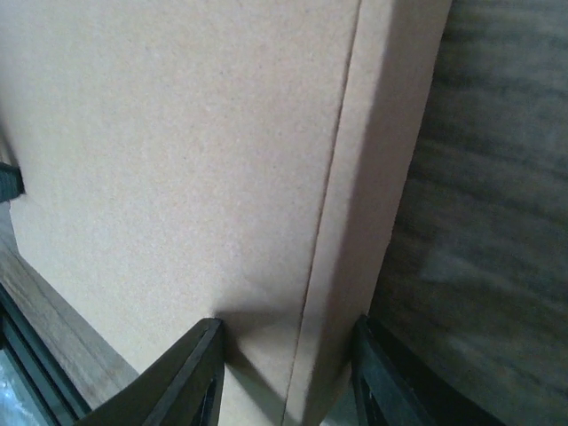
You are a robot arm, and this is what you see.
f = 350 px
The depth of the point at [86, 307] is 0.164 m.
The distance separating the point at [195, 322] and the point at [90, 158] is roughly 0.076 m.
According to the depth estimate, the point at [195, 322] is 0.111 m from the camera.
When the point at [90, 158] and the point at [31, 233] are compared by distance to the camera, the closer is the point at [90, 158].
